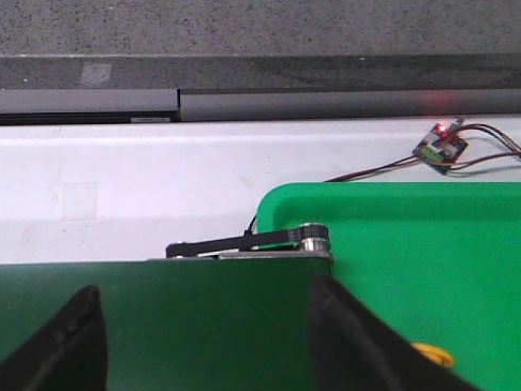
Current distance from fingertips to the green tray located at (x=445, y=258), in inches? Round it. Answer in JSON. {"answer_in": 15}
